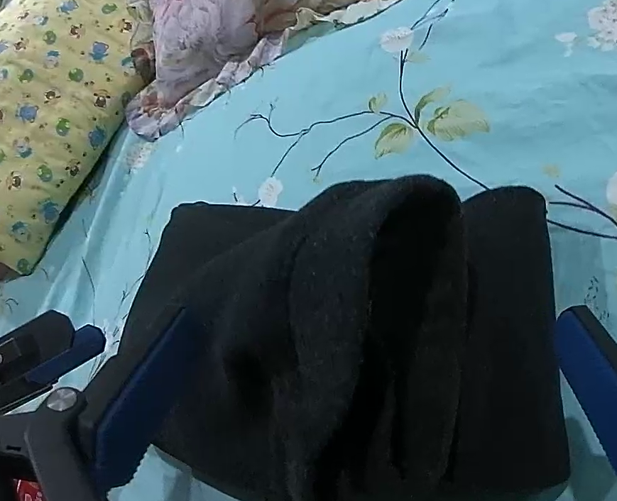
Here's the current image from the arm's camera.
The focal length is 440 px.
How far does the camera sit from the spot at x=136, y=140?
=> 582 millimetres
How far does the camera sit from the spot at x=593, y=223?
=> 158 millimetres
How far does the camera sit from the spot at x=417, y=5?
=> 335 millimetres
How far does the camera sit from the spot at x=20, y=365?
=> 156 millimetres
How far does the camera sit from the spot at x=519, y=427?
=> 127 millimetres
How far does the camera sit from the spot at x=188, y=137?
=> 499 millimetres
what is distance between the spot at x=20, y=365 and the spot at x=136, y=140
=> 488 millimetres
